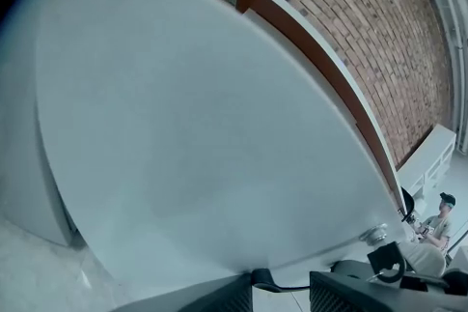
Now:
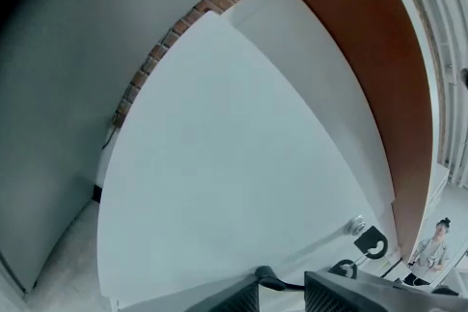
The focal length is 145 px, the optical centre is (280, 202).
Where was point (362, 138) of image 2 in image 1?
[309, 74]
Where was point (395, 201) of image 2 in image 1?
[359, 125]
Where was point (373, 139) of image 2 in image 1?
[318, 74]
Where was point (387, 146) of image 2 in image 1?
[328, 77]
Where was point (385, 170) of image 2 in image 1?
[336, 95]
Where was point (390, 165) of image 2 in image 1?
[338, 91]
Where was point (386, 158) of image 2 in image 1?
[334, 87]
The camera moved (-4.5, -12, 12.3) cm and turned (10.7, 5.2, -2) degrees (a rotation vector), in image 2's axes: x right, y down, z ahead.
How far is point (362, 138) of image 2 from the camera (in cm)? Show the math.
Same point in image 1: (309, 74)
Lens distortion: too large to triangulate
Estimated depth ≈ 12.9 cm
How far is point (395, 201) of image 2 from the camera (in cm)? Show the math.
Same point in image 1: (359, 125)
Lens distortion: too large to triangulate
Estimated depth ≈ 23.4 cm
